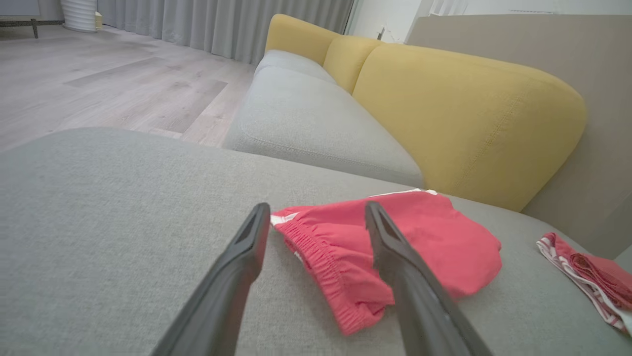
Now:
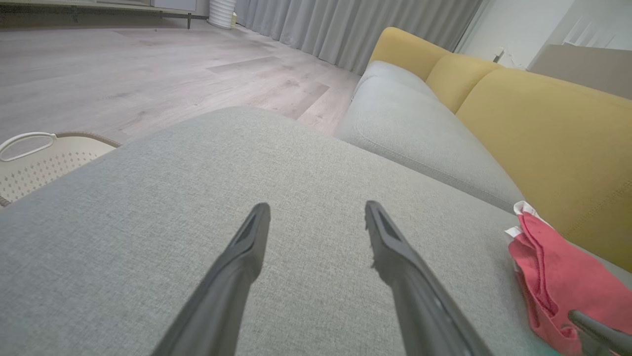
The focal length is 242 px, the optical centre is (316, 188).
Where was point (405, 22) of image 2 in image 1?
[293, 8]
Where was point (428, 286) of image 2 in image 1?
on the gripper
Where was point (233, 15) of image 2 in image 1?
[96, 15]
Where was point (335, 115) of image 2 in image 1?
[237, 113]
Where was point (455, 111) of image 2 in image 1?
[351, 92]
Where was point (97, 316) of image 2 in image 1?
out of view
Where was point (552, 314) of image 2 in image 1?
hidden
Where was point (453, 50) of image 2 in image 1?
[343, 32]
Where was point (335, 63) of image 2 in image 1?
[230, 57]
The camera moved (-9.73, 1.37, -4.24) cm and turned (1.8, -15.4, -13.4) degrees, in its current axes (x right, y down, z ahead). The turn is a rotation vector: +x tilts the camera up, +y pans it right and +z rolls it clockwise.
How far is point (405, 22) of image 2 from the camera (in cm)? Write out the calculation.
Match in image 1: (293, 8)
Lens distortion: small
Corrected for the turn = (293, 8) rotated by (-1.8, 15.4, 13.4) degrees = (400, 21)
Disparity in x = 400 - 405 = -5 px, too small to triangulate
Depth: about 306.9 cm
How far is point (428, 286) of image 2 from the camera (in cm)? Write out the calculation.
Match in image 1: it moves with the camera, so can't triangulate
Depth: about 6.5 cm
